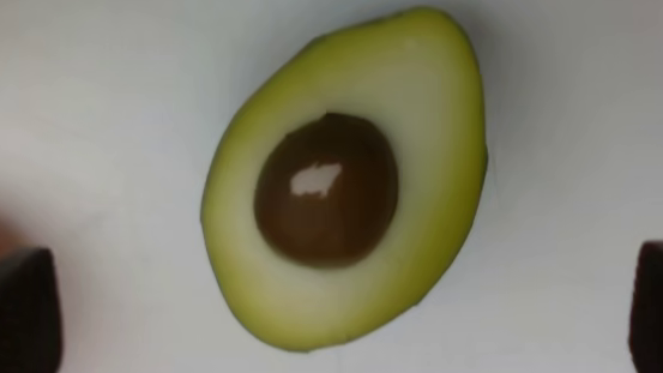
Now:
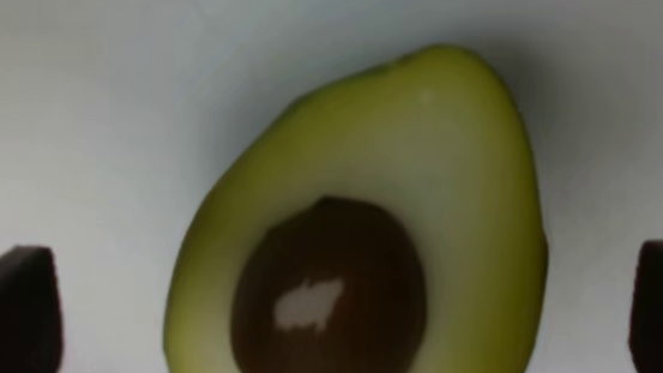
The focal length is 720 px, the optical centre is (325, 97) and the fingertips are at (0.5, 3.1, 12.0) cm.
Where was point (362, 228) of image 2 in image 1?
[356, 133]
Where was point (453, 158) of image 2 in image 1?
[425, 89]
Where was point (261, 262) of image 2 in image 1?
[282, 152]
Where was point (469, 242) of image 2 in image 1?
[432, 149]
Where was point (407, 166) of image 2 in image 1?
[391, 93]
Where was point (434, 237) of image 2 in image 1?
[407, 144]
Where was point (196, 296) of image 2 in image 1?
[228, 181]
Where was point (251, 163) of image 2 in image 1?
[276, 85]
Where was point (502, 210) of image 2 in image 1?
[457, 128]
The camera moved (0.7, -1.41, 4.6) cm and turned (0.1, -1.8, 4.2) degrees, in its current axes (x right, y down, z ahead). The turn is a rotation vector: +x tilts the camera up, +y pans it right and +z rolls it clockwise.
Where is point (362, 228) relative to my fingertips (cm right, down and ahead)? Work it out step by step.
Same point in image 1: (356, 133)
Lens distortion: small
Without the rotation = (356, 133) rotated by (-0.1, 1.8, -4.2) degrees = (381, 131)
Disparity in y = 131 - 228 = -97 px
Pixels from centre = 131 - 97 = 34 px
Depth = (focal length * move down - pixels from centre * move ahead) / disparity = (720 * (-1.41) - 34 * 4.6) / (-97) = (-1015.2 - 156.4) / (-97) = -1171.6 / (-97) = 12.1 cm
Right of the camera = (x - centre x) * depth / focal length = (362 - 325) * 12.1 / 720 = 0.6 cm
Down from the camera = (y - centre y) * depth / focal length = (228 - 97) * 12.1 / 720 = 2.2 cm
Offset = (right, down, depth) - fingertips = (0.6, 2.2, 12.1) - (0.5, 3.1, 12.0) = (0.1, -0.9, 0.1) cm
Between the fingers? maybe
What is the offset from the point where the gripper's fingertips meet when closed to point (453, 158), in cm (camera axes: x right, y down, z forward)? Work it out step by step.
Same point in image 1: (425, 89)
Lens distortion: small
Without the rotation = (425, 89) rotated by (-0.1, 1.8, -4.2) degrees = (447, 82)
Disparity in y = 82 - 158 = -76 px
Pixels from centre = 82 - 97 = -15 px
Depth = (focal length * move down - pixels from centre * move ahead) / disparity = (720 * (-1.41) - (-15) * 4.6) / (-76) = (-1015.2 - (-69)) / (-76) = -946.2 / (-76) = 12.5 cm
Right of the camera = (x - centre x) * depth / focal length = (453 - 325) * 12.5 / 720 = 2.2 cm
Down from the camera = (y - centre y) * depth / focal length = (158 - 97) * 12.5 / 720 = 1.1 cm
Offset = (right, down, depth) - fingertips = (2.2, 1.1, 12.5) - (0.5, 3.1, 12.0) = (1.7, -2.0, 0.5) cm
Between the fingers? maybe
